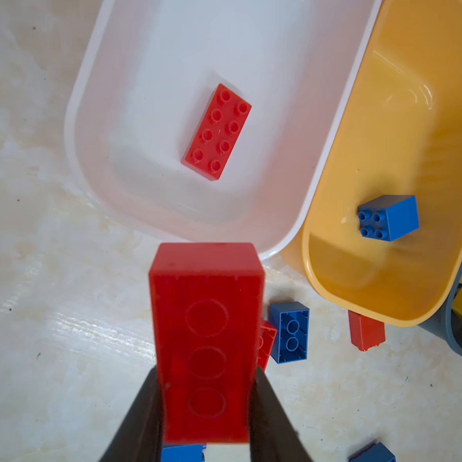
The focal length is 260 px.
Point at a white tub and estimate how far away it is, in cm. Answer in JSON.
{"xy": [281, 51], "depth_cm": 23.5}
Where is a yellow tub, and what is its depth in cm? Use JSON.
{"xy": [432, 104], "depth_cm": 27.9}
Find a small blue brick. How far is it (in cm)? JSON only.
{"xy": [387, 215], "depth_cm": 24.6}
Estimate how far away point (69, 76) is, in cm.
19.9
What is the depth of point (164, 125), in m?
0.218
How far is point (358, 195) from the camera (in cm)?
27.4
